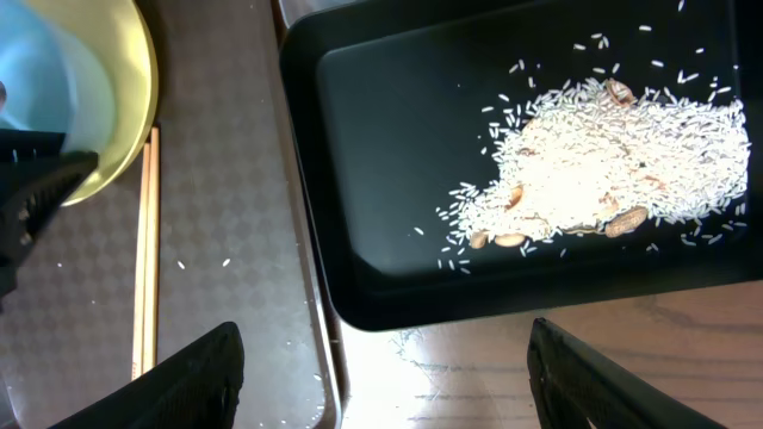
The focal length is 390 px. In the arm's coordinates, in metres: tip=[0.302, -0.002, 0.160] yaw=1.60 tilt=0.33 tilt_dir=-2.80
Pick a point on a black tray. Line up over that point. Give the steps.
Black tray: at (382, 179)
Where the gripper would land: (405, 236)
Gap right in the picture ≈ -0.016 m
Gap up in the picture ≈ 0.038 m
Picture right, in the arm's axes = (cos(yaw), sin(yaw)) = (cos(1.60), sin(1.60)) = (-0.029, 1.000)
Picture up, in the arm's axes = (-sin(yaw), cos(yaw)) = (-1.000, -0.029)
Move = gap right × picture right + gap up × picture up = -0.016 × (-0.029, 1.000) + 0.038 × (-1.000, -0.029) = (-0.038, -0.017) m
New position = tip + move = (0.302, -0.002) + (-0.038, -0.017) = (0.264, -0.019) m
Length of the move = √((-0.038)² + (-0.017)²) = 0.042 m
Lined up before moving (within 0.02 m)? 0.042 ≥ 0.02, so no
